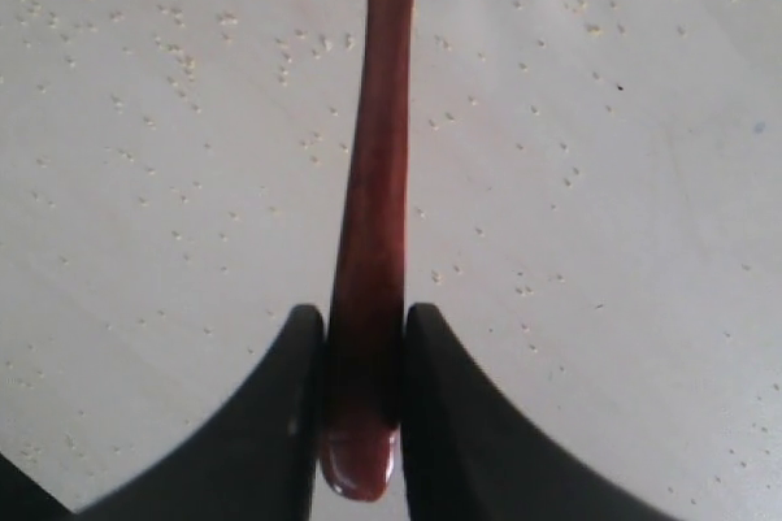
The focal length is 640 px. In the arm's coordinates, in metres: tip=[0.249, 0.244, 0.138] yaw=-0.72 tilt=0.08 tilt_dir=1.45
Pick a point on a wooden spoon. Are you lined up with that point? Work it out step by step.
Wooden spoon: pixel (364, 346)
Where the gripper would land: (363, 351)
Offset right in the picture ≈ 0.000 m
Offset up in the picture ≈ 0.009 m
Picture right, in the arm's axes = (cos(yaw), sin(yaw)) = (cos(-0.72), sin(-0.72)) = (0.752, -0.659)
Picture up, in the arm's axes = (-sin(yaw), cos(yaw)) = (0.659, 0.752)
Move = offset right · picture right + offset up · picture up = 0.000 · (0.752, -0.659) + 0.009 · (0.659, 0.752) = (0.006, 0.007) m
New position = tip + move = (0.249, 0.244) + (0.006, 0.007) = (0.255, 0.251) m
Length of the move = √(0.006² + 0.007²) = 0.009 m
Lined up (within 0.02 m)? 0.009 < 0.02, so yes
